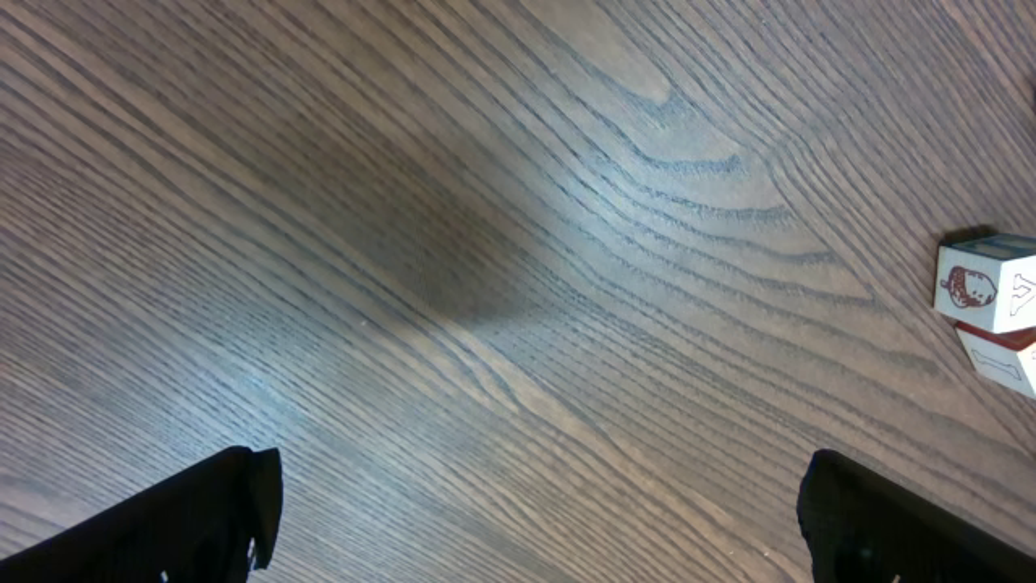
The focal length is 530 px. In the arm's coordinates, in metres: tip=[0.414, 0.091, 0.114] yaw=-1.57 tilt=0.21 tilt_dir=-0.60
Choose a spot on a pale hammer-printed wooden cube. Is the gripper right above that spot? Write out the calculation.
Pale hammer-printed wooden cube: pixel (988, 266)
Going straight down, the gripper lands at: (481, 290)
Offset right in the picture ≈ 0.200 m
Offset up in the picture ≈ 0.015 m
Picture right, in the arm's axes = (cos(yaw), sin(yaw)) = (cos(-1.57), sin(-1.57)) = (0.001, -1.000)
Picture up, in the arm's axes = (-sin(yaw), cos(yaw)) = (1.000, 0.001)
Move = offset right × picture right + offset up × picture up = 0.200 × (0.001, -1.000) + 0.015 × (1.000, 0.001) = (0.015, -0.200) m
Goal = tip + move = (0.414, 0.091) + (0.015, -0.200) = (0.429, -0.109) m
Length of the move = √(0.015² + (-0.200)²) = 0.201 m
Lined up (within 0.02 m)? 0.201 ≥ 0.02, so no
